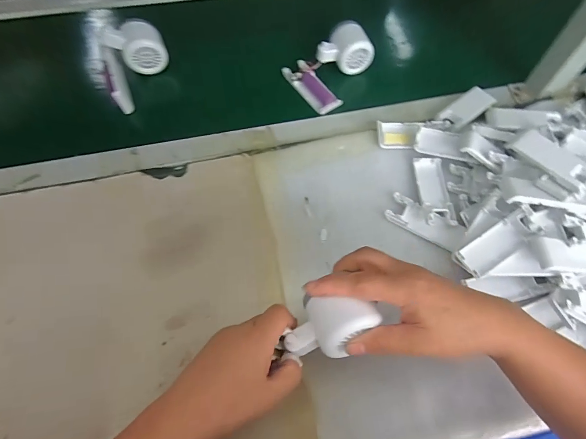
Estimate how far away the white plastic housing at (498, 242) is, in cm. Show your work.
Opposite edges: (457, 262), (532, 211)
Real span ≈ 10.8 cm
Span in the image = √((532 - 457)² + (262 - 211)²) = 91 px
Focal length ≈ 330 px
Distance = focal length · real span / span in the image = 330 · 10.8 / 91 = 39.2 cm
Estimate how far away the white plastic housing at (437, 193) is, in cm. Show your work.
Opposite edges: (433, 158), (449, 219)
Real span ≈ 8.5 cm
Span in the image = √((449 - 433)² + (219 - 158)²) = 63 px
Distance = focal length · real span / span in the image = 330 · 8.5 / 63 = 44.5 cm
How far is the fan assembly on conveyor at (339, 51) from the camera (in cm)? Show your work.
Opposite edges: (300, 95), (370, 40)
Real span ≈ 13.6 cm
Span in the image = √((370 - 300)² + (95 - 40)²) = 89 px
Distance = focal length · real span / span in the image = 330 · 13.6 / 89 = 50.4 cm
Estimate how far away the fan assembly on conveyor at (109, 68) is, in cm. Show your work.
Opposite edges: (130, 19), (129, 115)
Real span ≈ 13.7 cm
Span in the image = √((130 - 129)² + (115 - 19)²) = 96 px
Distance = focal length · real span / span in the image = 330 · 13.7 / 96 = 47.1 cm
